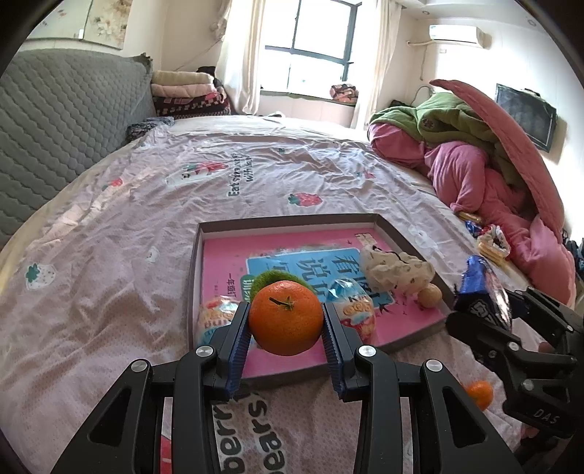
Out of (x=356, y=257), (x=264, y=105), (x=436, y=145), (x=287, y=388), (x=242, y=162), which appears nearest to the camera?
(x=287, y=388)

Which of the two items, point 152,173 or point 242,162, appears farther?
point 242,162

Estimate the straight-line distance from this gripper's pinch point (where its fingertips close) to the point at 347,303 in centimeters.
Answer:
7.4

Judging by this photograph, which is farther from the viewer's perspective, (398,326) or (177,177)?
(177,177)

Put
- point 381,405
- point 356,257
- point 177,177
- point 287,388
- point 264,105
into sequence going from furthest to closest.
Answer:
point 264,105 → point 177,177 → point 356,257 → point 287,388 → point 381,405

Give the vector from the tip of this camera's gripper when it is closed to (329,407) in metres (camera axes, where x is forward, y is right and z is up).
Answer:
(0.026, 0.035, -0.100)

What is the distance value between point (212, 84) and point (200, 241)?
187.4 cm

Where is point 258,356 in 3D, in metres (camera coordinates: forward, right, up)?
(0.192, -0.028, -0.099)

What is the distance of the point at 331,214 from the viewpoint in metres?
0.359

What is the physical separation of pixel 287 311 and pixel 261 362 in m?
0.119

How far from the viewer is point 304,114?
2503 mm

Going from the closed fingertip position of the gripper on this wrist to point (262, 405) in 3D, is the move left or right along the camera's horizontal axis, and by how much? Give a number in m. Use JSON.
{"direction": "left", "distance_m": 0.022}

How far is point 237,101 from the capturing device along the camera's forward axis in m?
2.003

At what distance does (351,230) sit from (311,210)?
92mm

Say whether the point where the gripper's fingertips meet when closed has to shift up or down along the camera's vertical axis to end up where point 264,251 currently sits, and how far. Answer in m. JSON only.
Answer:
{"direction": "up", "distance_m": 0.033}

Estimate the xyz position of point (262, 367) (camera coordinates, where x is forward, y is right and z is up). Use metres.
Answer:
(0.184, -0.023, -0.106)

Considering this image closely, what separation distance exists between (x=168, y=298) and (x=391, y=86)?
3496mm

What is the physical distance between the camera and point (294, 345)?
0.097 meters

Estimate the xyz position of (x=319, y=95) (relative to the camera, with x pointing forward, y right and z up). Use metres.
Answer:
(2.402, 0.401, 2.000)

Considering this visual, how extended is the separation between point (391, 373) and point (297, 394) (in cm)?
13.3

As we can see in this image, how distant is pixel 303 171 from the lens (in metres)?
0.576

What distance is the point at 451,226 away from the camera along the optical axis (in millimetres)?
450

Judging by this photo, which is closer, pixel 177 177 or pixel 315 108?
pixel 177 177

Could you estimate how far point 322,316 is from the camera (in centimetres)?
10.7

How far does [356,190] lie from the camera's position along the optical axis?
521 mm

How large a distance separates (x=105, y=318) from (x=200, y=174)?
395 mm

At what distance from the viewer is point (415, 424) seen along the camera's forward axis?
0.053m
